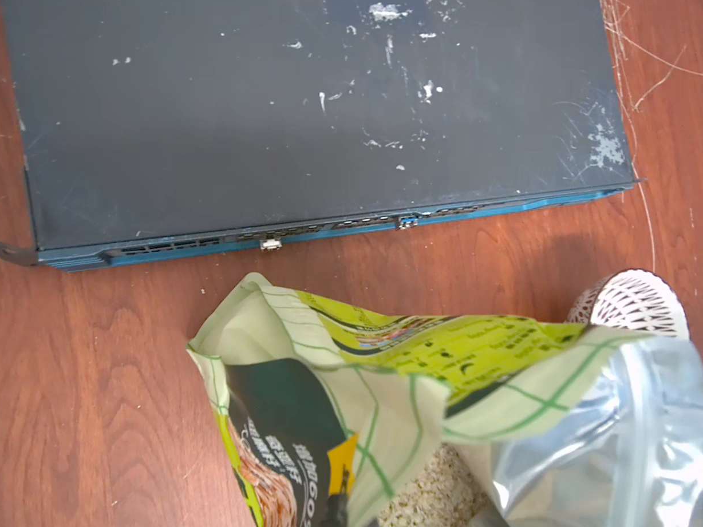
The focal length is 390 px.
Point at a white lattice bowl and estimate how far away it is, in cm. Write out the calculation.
Location: (628, 301)
Endpoints: (584, 292), (682, 307)
Size in pixels = √((682 − 584)² + (307 − 292)²) = 99 px
True size ≈ 8.6 cm
Distance from the camera = focal length × true size / size in pixels = 390 × 8.6 / 99 = 33.9 cm
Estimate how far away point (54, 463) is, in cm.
22.5
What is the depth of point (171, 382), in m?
0.25
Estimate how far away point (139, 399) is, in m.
0.24
